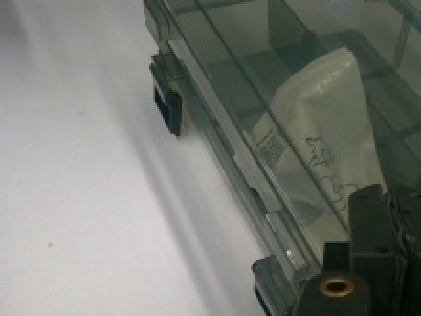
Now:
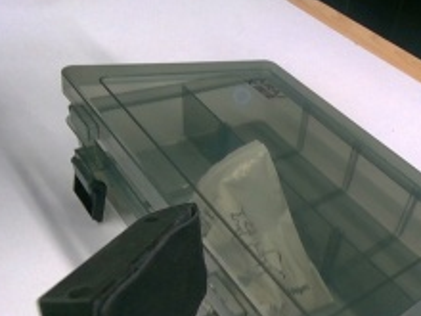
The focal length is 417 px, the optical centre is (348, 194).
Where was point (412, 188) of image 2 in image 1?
out of view
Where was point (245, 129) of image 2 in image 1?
[336, 40]
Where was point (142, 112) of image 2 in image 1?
[221, 14]
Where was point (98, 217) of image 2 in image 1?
[176, 131]
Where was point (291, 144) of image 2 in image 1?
[387, 60]
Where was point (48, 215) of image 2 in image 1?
[130, 124]
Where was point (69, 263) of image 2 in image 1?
[146, 176]
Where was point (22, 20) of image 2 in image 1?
out of view
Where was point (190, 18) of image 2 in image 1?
out of view
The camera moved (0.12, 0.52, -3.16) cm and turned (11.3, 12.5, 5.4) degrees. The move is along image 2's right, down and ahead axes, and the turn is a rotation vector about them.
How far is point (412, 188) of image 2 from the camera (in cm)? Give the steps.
Match in image 1: out of view, so can't triangulate
Depth ≈ 23.7 cm
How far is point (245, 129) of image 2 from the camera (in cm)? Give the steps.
Match in image 1: (336, 40)
Lens distortion: small
With the camera's turn undone = (336, 40) rotated by (-11.3, -12.5, -5.4) degrees = (235, 131)
Parallax in x = 235 − 245 = -10 px
Pixels from centre = 235 − 348 = -113 px
Depth = (focal length × move right − pixels from centre × move ahead) / parallax = (417 × 0.12 − (-113) × (-3.16)) / (-10) = (50.04 − 357.08) / (-10) = -307.04 / (-10) = 30.7 cm
